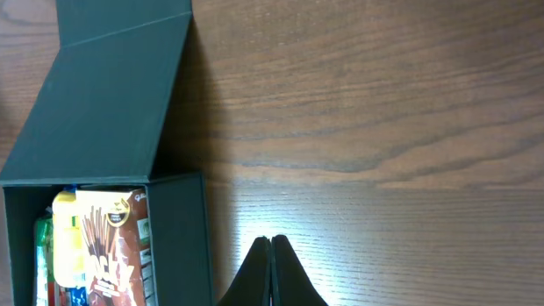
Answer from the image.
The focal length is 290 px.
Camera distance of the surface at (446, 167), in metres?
0.227 metres
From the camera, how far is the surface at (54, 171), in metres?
0.265 metres
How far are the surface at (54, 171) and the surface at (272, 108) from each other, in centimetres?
21.6 centimetres
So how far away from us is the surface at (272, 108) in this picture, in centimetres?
27.2 centimetres
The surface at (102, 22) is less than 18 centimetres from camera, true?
nope
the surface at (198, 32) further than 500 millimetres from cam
nope
